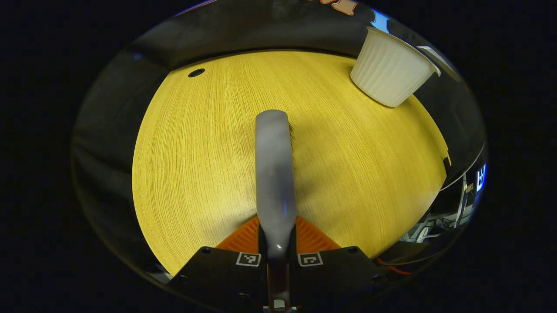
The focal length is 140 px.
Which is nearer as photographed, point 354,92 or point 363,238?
point 363,238

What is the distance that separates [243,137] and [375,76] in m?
0.268

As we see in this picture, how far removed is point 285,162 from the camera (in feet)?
0.406

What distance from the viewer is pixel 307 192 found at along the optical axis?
15.2 cm

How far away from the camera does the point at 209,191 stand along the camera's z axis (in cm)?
14.5

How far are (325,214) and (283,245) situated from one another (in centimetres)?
6.9

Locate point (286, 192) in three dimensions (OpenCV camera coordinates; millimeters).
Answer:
(7, 32, 115)

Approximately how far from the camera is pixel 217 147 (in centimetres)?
16.4

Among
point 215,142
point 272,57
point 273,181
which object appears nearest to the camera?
point 273,181

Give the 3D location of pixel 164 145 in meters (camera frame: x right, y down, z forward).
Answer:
(-0.173, -0.023, 0.159)

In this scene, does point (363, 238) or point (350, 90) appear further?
point (350, 90)

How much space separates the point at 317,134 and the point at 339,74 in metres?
0.211

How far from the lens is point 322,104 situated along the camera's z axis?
19.7 cm

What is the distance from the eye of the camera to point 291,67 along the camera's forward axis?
0.229 m

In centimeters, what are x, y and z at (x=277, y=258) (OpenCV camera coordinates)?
(0.0, 10.0, 9.4)

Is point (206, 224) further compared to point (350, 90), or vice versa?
point (350, 90)

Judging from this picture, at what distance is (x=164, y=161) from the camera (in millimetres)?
151

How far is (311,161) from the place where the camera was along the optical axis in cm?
16.5

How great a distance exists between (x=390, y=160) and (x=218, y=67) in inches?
15.63

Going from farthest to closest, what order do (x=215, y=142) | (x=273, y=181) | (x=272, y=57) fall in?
1. (x=272, y=57)
2. (x=215, y=142)
3. (x=273, y=181)

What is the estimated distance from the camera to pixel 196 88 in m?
0.199

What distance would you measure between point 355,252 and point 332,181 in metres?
0.105

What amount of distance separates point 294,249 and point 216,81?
301 millimetres
